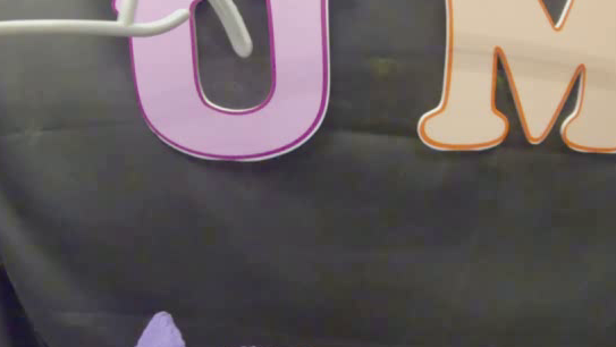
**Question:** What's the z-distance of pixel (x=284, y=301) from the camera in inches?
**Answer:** 18.9 inches

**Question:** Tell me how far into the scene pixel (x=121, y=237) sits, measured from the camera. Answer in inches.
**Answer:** 18.6 inches

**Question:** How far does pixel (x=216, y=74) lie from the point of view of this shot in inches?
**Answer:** 16.5 inches

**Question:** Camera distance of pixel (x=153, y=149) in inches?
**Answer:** 17.3 inches

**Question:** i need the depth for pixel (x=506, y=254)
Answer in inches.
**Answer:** 17.1 inches

